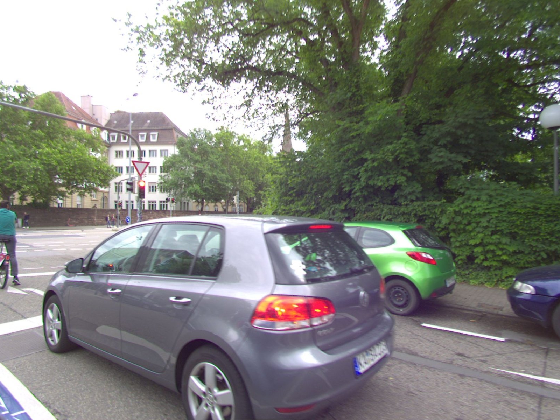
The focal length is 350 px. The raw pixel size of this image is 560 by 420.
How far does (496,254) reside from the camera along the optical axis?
7.86 meters

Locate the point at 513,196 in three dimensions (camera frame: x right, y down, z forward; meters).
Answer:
(5.08, -0.29, 7.84)

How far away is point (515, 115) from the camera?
1113 cm

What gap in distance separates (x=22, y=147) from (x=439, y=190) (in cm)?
4262

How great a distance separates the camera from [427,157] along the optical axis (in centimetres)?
961

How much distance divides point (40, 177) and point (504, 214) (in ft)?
132

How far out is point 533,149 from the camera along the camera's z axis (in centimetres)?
1023

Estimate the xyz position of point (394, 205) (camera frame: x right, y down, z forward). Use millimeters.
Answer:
(3042, -106, 9395)

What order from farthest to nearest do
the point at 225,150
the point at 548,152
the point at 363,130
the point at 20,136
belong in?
the point at 225,150
the point at 20,136
the point at 548,152
the point at 363,130

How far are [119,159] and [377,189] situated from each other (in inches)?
2836

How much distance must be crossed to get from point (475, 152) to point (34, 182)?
3958cm

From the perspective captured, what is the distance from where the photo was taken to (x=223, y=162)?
219ft

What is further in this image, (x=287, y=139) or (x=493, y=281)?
(x=287, y=139)

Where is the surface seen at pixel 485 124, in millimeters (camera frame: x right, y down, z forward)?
(5042, -2059, 8782)

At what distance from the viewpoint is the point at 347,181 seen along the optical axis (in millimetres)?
9997

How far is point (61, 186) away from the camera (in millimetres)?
47083

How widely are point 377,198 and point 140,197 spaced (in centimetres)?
6449

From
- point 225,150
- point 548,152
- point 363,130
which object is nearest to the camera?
point 363,130

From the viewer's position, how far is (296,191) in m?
14.1

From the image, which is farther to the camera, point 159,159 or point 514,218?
point 159,159

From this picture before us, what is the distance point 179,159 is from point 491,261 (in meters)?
55.0

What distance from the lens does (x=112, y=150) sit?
67.6m

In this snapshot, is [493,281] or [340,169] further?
[340,169]
